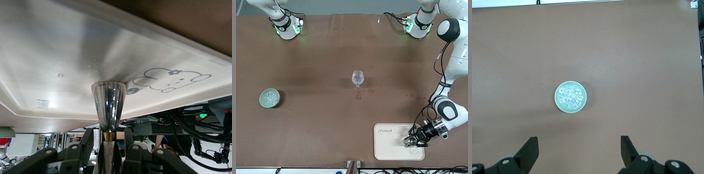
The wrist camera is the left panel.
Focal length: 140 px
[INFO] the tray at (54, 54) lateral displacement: left: 3.1 centimeters
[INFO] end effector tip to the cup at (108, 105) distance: 5.3 centimeters
